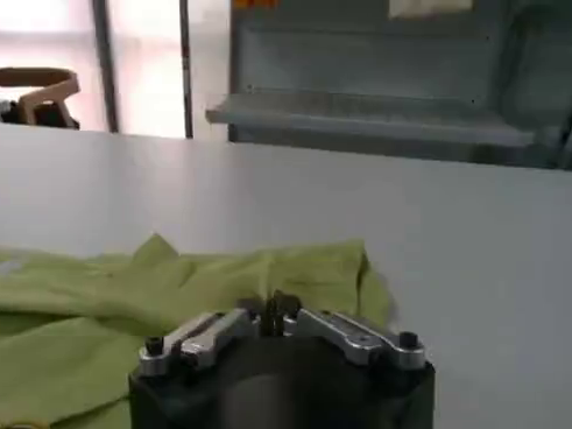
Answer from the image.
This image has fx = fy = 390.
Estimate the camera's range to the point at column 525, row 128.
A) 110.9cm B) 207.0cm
A

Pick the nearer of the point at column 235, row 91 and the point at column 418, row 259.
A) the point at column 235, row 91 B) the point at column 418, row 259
B

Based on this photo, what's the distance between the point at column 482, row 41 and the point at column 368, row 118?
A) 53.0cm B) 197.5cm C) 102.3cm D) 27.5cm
A

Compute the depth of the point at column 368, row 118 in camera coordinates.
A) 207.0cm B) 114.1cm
B

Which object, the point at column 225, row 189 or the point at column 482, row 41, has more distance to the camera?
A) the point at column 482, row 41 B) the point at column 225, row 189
A

